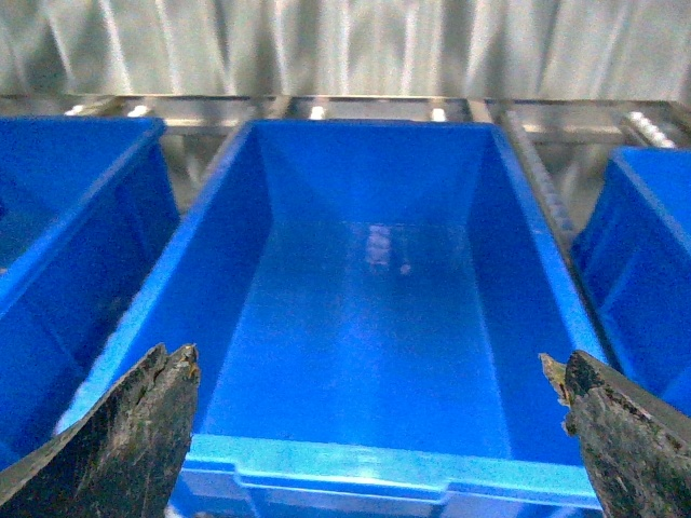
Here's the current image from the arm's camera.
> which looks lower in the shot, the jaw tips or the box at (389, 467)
The box at (389, 467).
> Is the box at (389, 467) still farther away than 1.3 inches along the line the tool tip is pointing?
Yep.
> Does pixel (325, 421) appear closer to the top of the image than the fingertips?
Nope.
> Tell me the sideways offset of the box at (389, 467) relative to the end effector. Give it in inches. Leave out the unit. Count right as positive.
0.6
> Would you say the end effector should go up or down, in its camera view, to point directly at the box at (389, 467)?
down
